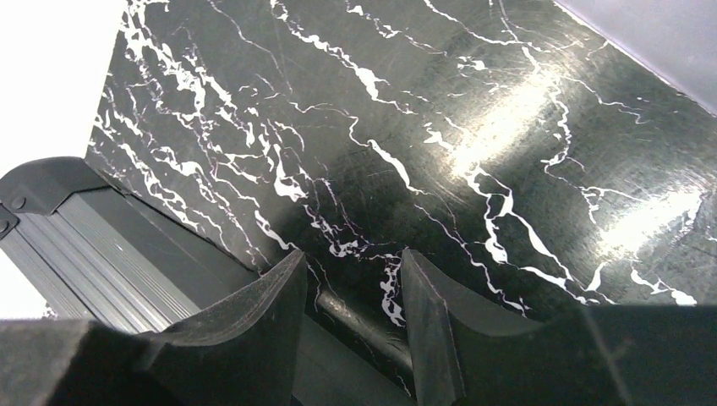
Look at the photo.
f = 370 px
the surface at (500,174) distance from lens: 25.6 centimetres
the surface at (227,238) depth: 40.5 centimetres
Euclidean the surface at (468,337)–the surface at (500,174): 21.5 centimetres
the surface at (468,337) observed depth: 6.2 centimetres
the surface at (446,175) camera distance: 27.4 centimetres
